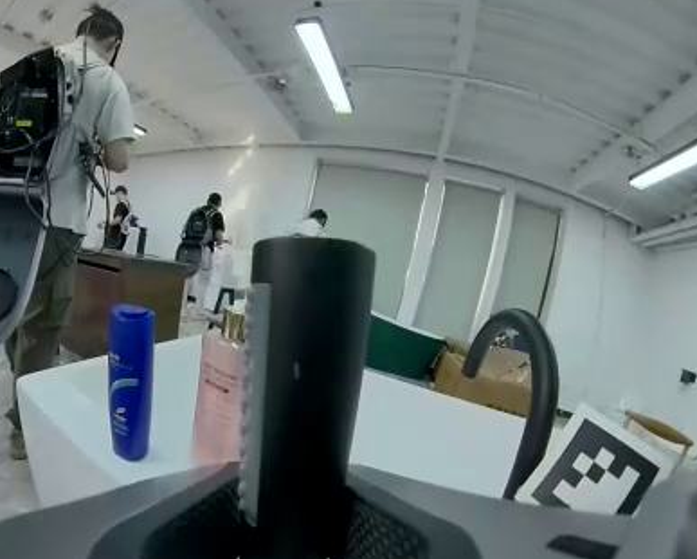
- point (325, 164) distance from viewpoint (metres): 4.16
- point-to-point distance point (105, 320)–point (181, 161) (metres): 4.55
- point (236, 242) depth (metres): 4.11
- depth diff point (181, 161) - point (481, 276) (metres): 0.63
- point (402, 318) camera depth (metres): 3.75
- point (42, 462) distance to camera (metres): 0.14
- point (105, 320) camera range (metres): 0.99
